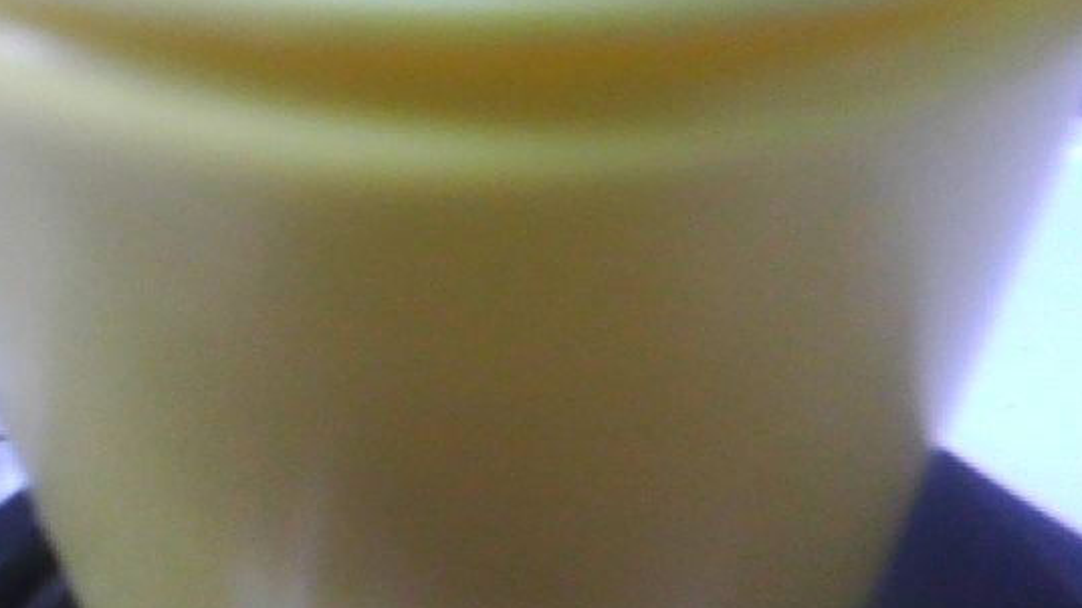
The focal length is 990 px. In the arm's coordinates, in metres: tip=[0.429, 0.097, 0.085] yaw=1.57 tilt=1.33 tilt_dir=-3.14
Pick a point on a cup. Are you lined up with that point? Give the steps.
Cup: at (471, 178)
Spot straight below the gripper: (497, 480)
Error right in the image ~ -0.004 m
Error up in the image ~ 0.118 m
Image right, in the arm's axes = (cos(yaw), sin(yaw)) = (cos(1.57), sin(1.57)) = (0.001, 1.000)
Image up, in the arm's axes = (-sin(yaw), cos(yaw)) = (-1.000, 0.001)
Move = error right * image right + error up * image up = -0.004 * (0.001, 1.000) + 0.118 * (-1.000, 0.001) = (-0.118, -0.004) m
Goal = tip + move = (0.429, 0.097) + (-0.118, -0.004) = (0.311, 0.093) m
Length of the move = sqrt((-0.118)**2 + (-0.004)**2) = 0.118 m
Lined up (within 0.02 m)? 0.118 >= 0.02, so no
